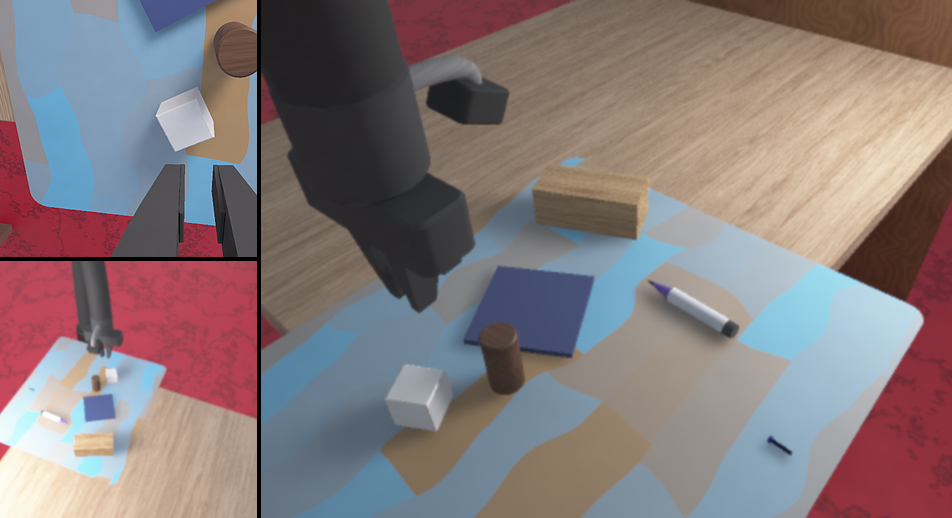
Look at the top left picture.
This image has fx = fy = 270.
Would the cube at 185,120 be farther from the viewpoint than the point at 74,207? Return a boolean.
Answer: False
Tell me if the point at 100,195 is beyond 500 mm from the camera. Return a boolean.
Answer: False
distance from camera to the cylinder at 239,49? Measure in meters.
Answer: About 0.152 m from the camera.
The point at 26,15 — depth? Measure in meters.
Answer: The point at 26,15 sits about 0.242 m away.
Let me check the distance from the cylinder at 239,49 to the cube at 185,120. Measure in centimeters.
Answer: Roughly 7.0 cm.
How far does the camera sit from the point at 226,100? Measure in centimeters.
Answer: About 22.5 cm.
